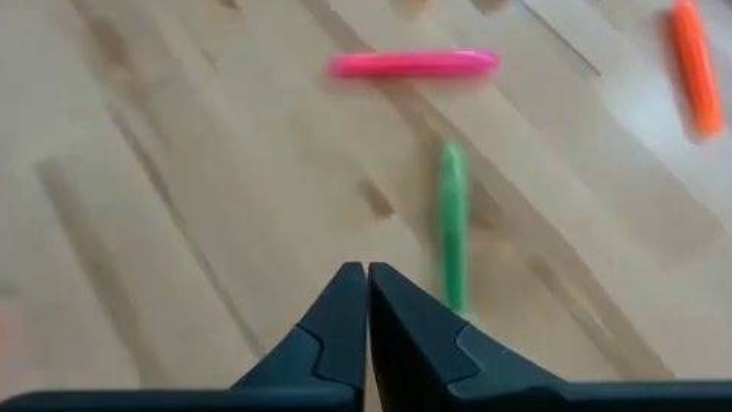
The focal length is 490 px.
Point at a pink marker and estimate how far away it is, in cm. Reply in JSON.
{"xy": [413, 65], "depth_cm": 25.5}
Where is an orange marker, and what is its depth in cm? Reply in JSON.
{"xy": [693, 41], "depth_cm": 27.3}
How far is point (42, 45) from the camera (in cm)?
25.6
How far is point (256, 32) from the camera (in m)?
0.267
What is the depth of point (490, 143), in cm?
25.0
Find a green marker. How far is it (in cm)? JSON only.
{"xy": [451, 223], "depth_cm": 22.9}
